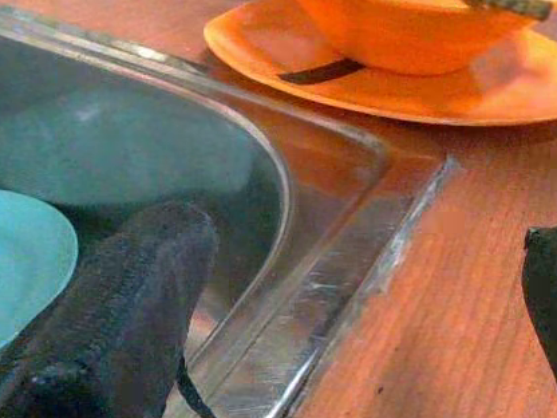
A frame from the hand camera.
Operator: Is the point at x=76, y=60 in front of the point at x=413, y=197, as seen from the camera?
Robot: No.
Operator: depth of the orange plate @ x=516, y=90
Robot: Approx. 0.302 meters.
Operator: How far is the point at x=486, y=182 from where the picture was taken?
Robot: Approx. 0.239 meters.
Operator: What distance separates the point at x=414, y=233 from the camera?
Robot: Approx. 0.211 meters.
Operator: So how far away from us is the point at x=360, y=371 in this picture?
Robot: Approx. 0.161 meters.
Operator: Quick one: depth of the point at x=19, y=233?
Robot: Approx. 0.388 meters.
